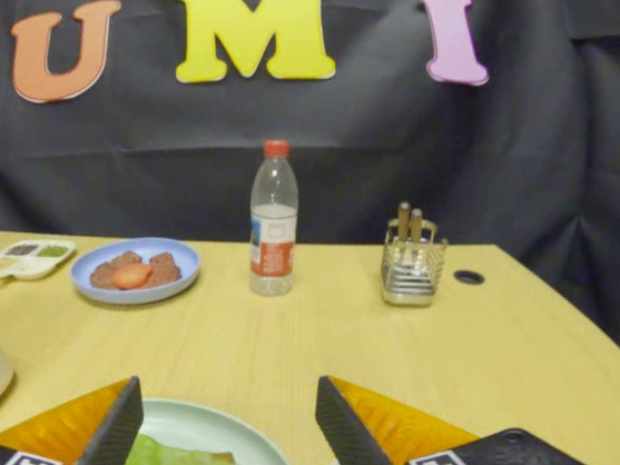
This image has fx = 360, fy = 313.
measured depth of the bread at <219, 456>	198 millimetres.
pixel <183, 122> vs the bench at <296, 343> nearer	The bench at <296, 343>.
further back: pixel <259, 257> or pixel <238, 150>	Pixel <238, 150>.
depth separation pixel <278, 37> to pixel <474, 190>	139 millimetres.
nearer to lens (pixel <247, 185> / pixel <68, 247>)	Pixel <68, 247>.
